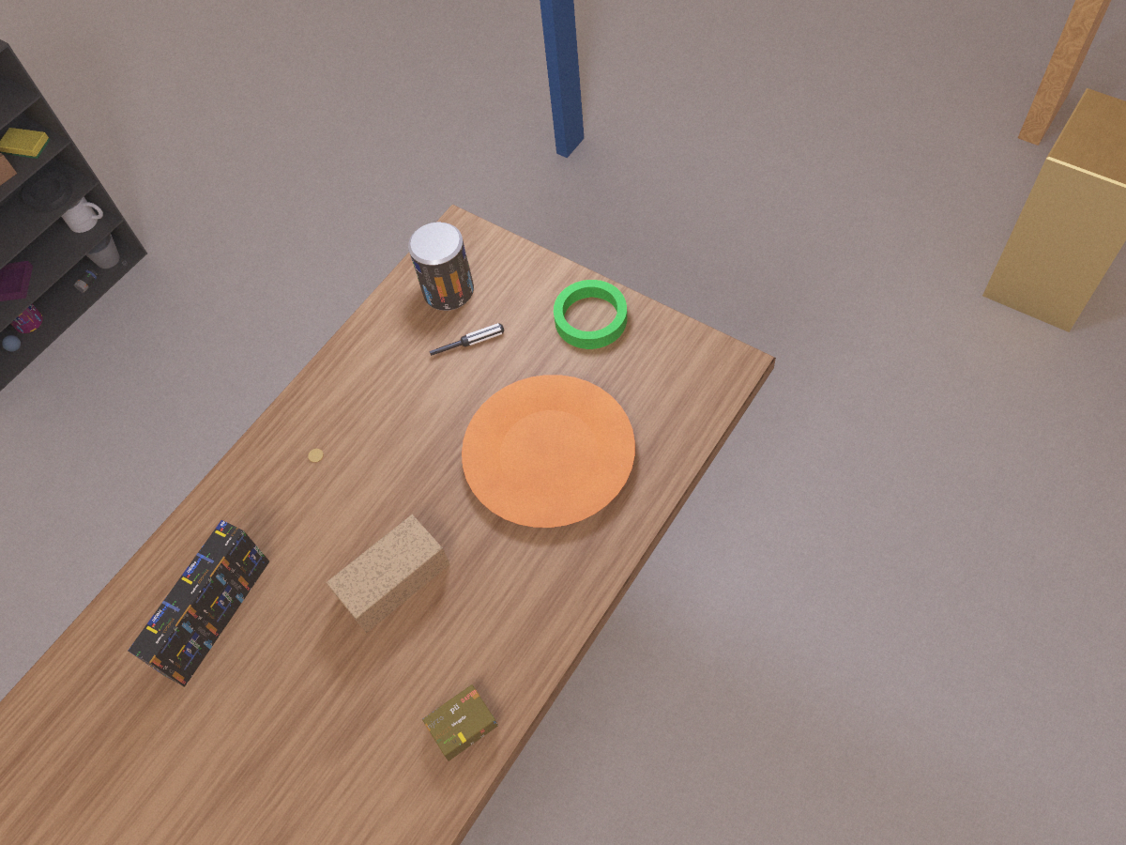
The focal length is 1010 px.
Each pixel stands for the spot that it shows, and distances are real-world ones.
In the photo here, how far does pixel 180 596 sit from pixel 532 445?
45.8 cm

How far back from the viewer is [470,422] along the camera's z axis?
131.3cm

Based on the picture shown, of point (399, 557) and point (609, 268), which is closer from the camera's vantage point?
point (399, 557)

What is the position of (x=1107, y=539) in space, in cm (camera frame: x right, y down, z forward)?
(117.7, 25.3, 217.4)

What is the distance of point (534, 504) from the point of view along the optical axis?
4.118ft

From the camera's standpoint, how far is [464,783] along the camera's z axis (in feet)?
3.61

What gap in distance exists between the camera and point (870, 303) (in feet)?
8.30

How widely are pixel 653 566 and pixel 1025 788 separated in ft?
2.75

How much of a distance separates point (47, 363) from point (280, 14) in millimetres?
1410

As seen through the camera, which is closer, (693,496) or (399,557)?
(399,557)

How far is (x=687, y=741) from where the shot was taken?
6.650 ft

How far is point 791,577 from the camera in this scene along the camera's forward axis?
7.164 feet

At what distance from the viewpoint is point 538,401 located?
133.2cm

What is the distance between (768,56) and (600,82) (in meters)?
0.51

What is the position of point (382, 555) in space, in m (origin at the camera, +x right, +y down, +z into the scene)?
(-0.214, 0.157, 1.190)

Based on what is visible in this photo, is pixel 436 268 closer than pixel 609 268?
Yes

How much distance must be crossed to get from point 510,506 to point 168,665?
1.417 feet

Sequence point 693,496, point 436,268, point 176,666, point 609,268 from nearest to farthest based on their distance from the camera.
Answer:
point 176,666
point 436,268
point 693,496
point 609,268

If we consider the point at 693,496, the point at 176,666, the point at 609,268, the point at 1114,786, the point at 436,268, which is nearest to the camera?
the point at 176,666

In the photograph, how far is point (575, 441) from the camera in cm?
130.2

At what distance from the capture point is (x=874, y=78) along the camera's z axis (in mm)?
2930

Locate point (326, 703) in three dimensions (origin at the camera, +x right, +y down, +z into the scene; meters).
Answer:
(-0.273, 0.323, 1.157)

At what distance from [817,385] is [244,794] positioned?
5.586 feet
